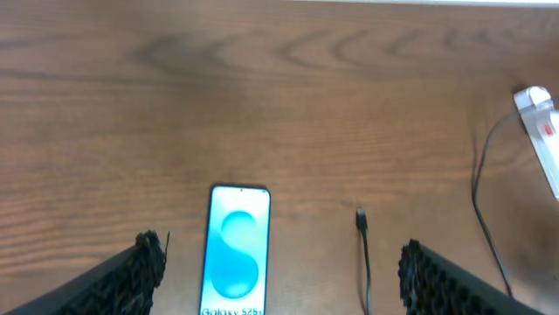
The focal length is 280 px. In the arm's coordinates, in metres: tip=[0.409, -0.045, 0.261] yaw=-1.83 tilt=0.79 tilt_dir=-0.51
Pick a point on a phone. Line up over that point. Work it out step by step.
Phone: at (238, 236)
Where the gripper would land: (224, 249)
Error right in the picture ~ 0.015 m
Error up in the picture ~ 0.015 m
Picture right, in the arm's axes = (cos(yaw), sin(yaw)) = (cos(-1.83), sin(-1.83)) = (-0.256, -0.967)
Picture up, in the arm's axes = (-sin(yaw), cos(yaw)) = (0.967, -0.256)
Move = error right * picture right + error up * picture up = 0.015 * (-0.256, -0.967) + 0.015 * (0.967, -0.256) = (0.011, -0.018) m
Target = tip + move = (0.409, -0.045) + (0.011, -0.018) = (0.420, -0.063) m
Distance to move = sqrt(0.011**2 + (-0.018)**2) = 0.021 m
Lined up already (within 0.02 m)? 0.021 >= 0.02, so no
